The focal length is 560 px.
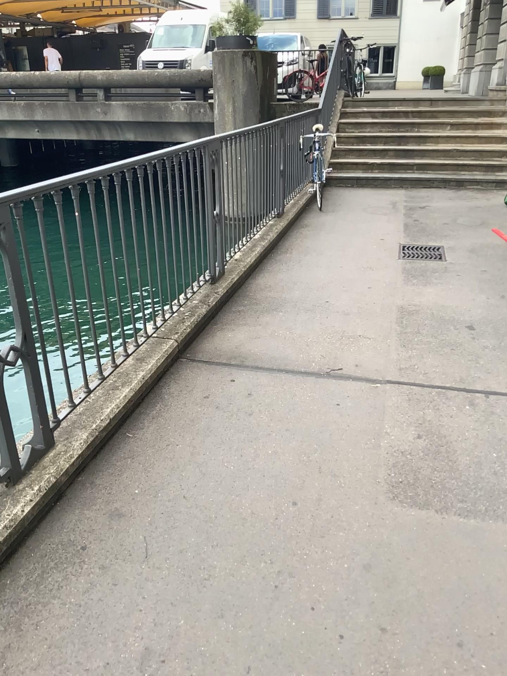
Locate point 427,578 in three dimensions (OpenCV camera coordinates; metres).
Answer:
(0.57, 0.81, 1.82)

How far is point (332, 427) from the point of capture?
103 inches

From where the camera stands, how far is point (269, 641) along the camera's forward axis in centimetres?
162

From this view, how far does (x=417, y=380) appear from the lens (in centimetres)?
303

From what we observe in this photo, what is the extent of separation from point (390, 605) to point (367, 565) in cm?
16

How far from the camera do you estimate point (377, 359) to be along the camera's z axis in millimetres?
3262

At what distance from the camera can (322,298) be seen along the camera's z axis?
4172 mm

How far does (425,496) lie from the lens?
7.16 feet

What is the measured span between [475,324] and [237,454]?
2.07 m

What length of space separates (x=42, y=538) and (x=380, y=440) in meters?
1.44

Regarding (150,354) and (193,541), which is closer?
(193,541)

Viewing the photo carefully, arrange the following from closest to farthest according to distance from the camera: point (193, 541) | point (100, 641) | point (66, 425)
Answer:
point (100, 641) → point (193, 541) → point (66, 425)

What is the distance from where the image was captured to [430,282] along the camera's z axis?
448 cm

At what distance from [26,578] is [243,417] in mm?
1187

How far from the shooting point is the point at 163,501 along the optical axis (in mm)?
2156

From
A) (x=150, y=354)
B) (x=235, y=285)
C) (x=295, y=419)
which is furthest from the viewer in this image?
(x=235, y=285)

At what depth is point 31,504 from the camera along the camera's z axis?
6.60 ft

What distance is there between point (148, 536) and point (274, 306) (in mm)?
2305

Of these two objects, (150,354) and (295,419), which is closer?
(295,419)

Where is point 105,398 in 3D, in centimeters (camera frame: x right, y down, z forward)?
(-68, 32, 260)

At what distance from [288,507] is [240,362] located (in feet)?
4.11

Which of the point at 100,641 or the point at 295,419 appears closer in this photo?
the point at 100,641

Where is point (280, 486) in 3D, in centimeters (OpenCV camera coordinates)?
(11, 62, 224)
